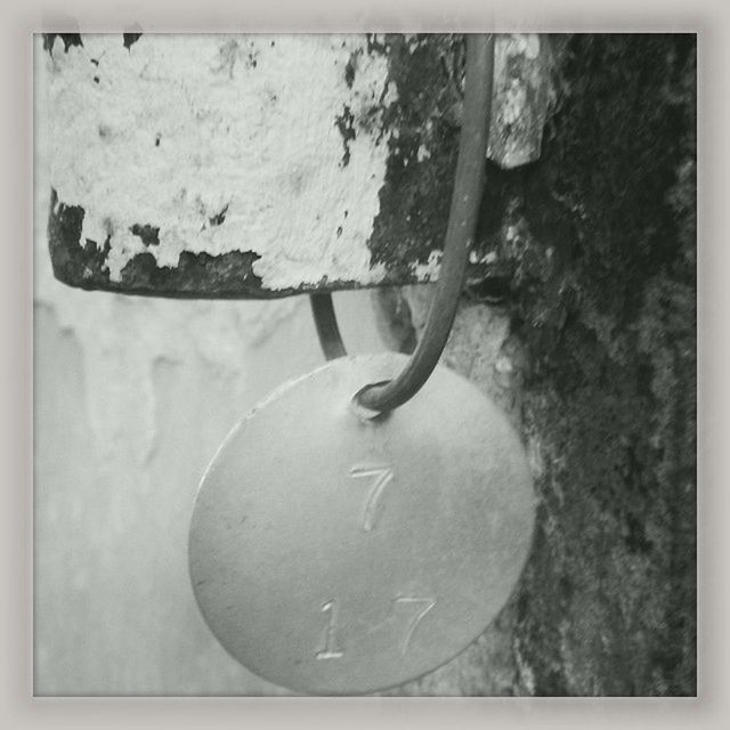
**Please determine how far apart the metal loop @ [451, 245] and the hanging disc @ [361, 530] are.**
about 3.2cm

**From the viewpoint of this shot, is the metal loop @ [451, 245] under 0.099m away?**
no

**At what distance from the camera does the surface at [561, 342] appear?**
about 20.3cm

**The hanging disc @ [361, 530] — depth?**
about 17.5cm

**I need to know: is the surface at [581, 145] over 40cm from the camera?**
no

